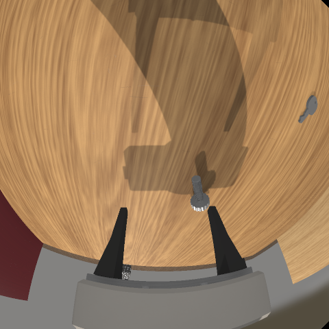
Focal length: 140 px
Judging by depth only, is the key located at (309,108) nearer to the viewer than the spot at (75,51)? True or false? False.
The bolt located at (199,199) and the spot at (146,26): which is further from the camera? The bolt located at (199,199).
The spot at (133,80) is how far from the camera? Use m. Approx. 0.097 metres.
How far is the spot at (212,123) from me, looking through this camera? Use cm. Approx. 12.3 centimetres.
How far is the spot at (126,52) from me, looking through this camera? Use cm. Approx. 8.3 centimetres.
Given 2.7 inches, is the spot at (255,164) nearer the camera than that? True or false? False.
